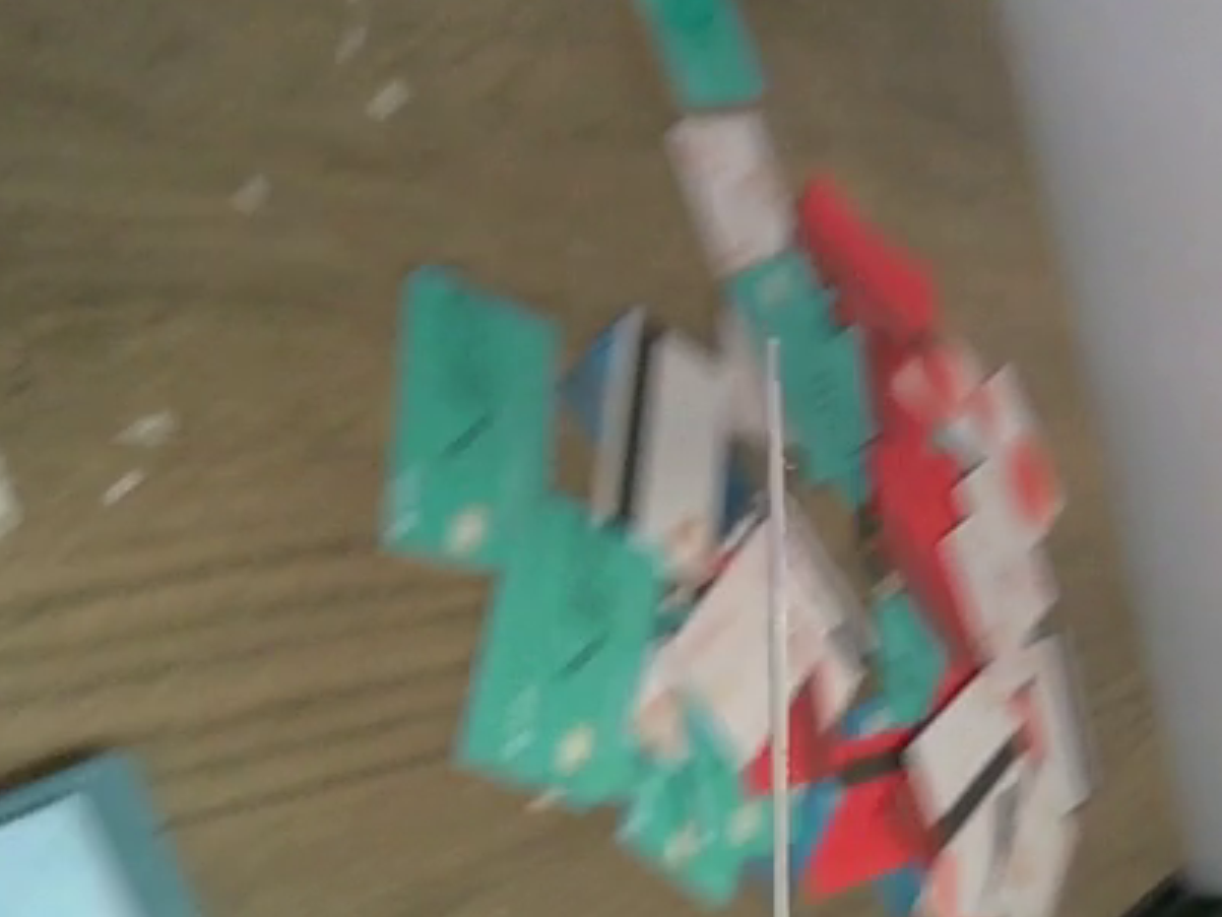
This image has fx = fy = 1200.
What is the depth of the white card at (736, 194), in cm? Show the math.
Real size ≈ 6.0 cm
Endpoints: (708, 117), (760, 260)
Size in pixels = √((760 - 708)² + (260 - 117)²) = 152 px
Distance = focal length · real size / size in pixels = 1200 · 6.0 / 152 = 47.4 cm
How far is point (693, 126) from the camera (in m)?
0.47
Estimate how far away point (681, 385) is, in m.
0.43
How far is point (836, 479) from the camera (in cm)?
50.1
